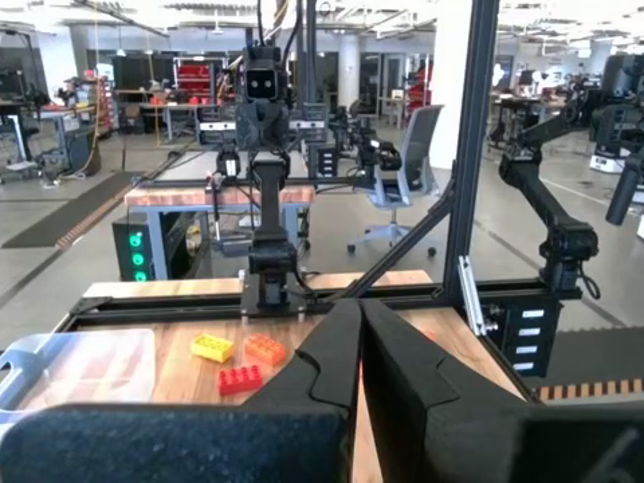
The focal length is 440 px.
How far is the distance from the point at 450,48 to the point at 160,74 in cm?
327.8

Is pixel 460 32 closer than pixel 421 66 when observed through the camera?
Yes

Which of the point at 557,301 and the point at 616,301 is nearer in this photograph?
the point at 557,301

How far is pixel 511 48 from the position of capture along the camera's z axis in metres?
4.87

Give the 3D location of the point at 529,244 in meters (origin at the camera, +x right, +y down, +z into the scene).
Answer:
(1.587, 0.027, 3.296)

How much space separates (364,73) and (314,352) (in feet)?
17.23

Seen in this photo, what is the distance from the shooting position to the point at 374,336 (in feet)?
0.29

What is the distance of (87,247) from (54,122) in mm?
2723

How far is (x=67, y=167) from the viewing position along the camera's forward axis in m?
5.19

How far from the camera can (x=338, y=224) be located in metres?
3.84

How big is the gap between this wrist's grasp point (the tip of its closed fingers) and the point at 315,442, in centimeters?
7.5

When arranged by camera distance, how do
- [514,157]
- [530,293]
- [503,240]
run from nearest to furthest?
[530,293], [514,157], [503,240]

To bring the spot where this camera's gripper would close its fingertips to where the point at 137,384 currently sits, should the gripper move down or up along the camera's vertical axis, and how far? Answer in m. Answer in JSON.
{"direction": "down", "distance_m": 0.191}

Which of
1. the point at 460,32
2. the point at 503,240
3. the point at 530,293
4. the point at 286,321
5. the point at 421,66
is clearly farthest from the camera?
the point at 421,66

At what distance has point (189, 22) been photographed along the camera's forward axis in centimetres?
493.5

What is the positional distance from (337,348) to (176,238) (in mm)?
2251

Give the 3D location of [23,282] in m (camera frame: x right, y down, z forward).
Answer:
(-1.940, 0.267, 2.819)

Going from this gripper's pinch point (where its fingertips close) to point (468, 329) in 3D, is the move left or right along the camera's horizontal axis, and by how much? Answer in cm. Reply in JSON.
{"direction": "right", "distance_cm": 25.6}

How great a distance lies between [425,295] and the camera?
2.865 ft

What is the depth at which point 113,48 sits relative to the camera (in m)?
5.07

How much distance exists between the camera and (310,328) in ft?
2.60

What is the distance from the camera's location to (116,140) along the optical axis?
5.79 m

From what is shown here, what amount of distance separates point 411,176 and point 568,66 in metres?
3.60

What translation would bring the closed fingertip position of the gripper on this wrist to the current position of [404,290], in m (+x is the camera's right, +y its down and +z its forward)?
(0.159, 0.081, 0.784)

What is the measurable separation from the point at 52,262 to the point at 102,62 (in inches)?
120.70

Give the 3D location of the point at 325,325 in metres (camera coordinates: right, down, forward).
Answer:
(0.001, 0.017, 0.088)

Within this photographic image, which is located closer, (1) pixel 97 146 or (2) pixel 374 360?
(2) pixel 374 360
